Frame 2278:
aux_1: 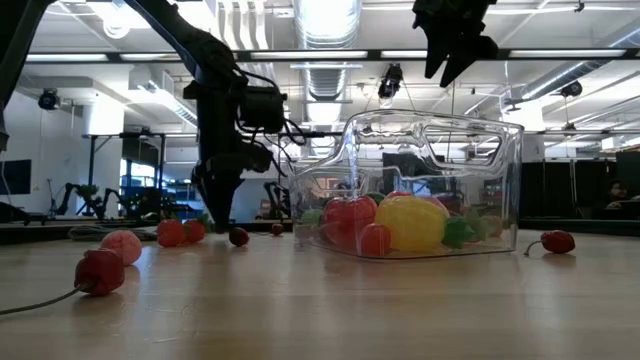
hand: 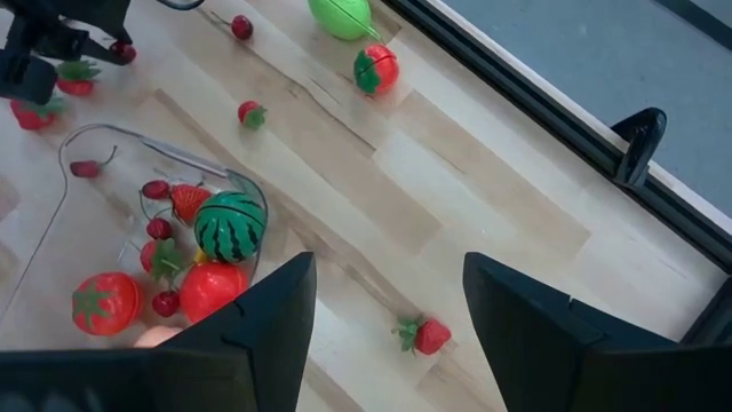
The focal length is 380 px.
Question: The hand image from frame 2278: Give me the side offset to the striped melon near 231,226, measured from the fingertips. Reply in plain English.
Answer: 11.9 cm left.

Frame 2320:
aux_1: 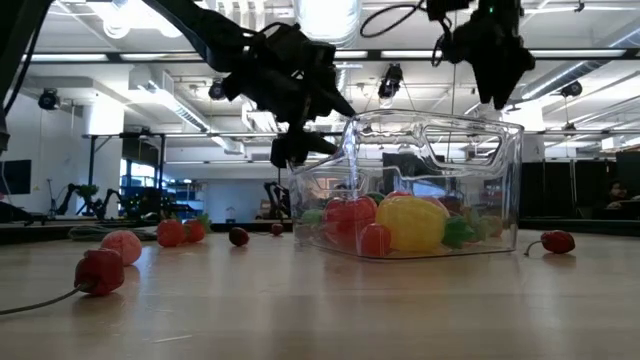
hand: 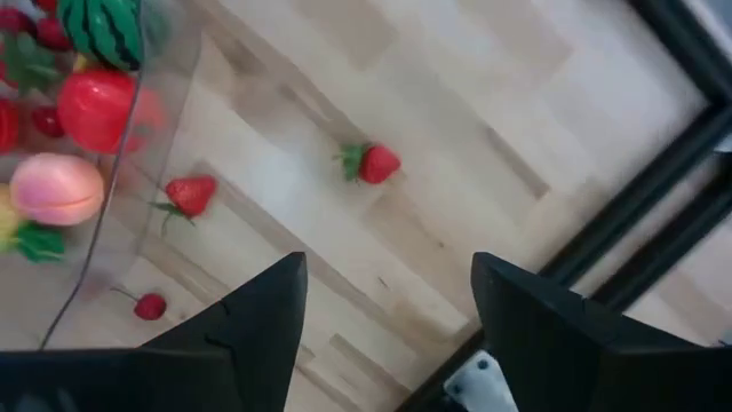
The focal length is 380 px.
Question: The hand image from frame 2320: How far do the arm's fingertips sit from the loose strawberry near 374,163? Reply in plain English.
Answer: Roughly 17.8 cm.

